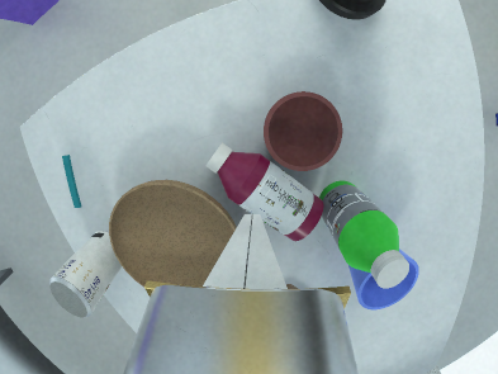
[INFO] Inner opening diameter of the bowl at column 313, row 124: 7.1 cm
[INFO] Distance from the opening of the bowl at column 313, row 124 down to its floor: 3.3 cm
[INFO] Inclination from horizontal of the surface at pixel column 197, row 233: 0 degrees
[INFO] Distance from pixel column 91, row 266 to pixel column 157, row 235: 10.3 cm
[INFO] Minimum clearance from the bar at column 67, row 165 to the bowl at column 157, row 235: 8.5 cm
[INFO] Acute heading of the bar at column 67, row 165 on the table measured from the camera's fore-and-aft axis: 7 degrees
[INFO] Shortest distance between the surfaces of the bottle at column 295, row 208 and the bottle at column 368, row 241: 0.6 cm
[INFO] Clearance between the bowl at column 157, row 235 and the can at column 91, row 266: 1.5 cm
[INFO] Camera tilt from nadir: 20 degrees
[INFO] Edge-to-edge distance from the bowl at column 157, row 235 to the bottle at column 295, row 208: 1.2 cm
